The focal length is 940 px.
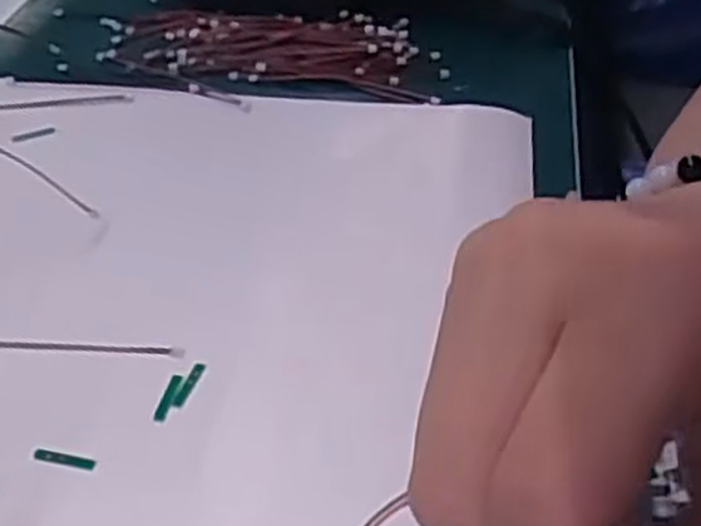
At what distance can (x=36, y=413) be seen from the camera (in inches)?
13.20

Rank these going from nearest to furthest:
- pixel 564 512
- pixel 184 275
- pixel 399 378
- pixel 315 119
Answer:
pixel 564 512, pixel 399 378, pixel 184 275, pixel 315 119

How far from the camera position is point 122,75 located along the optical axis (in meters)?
0.519

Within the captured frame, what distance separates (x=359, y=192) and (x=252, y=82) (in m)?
0.114

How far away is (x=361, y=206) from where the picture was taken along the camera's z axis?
0.430 m

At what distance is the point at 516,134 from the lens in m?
0.486

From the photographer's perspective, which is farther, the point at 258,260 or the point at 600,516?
the point at 258,260

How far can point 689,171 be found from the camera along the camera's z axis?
0.196m

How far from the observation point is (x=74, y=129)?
0.476 m

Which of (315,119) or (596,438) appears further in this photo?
(315,119)

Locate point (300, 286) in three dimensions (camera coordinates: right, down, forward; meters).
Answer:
(-0.021, 0.010, 0.398)

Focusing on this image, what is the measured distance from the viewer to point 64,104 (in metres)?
0.497

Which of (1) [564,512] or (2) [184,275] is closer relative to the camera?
(1) [564,512]

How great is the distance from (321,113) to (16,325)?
19.2 centimetres

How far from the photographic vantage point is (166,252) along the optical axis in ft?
1.345

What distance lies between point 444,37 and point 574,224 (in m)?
0.434

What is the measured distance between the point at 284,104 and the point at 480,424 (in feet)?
1.250

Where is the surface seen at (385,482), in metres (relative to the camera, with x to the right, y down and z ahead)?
(0.012, 0.075, 0.330)

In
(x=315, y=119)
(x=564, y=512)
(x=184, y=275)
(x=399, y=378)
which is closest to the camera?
(x=564, y=512)

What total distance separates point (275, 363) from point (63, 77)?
0.244 metres

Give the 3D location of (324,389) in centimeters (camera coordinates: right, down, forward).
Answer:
(-1.0, 4.8, 36.2)

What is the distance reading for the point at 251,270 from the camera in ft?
1.327

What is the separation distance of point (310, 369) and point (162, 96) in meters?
0.206
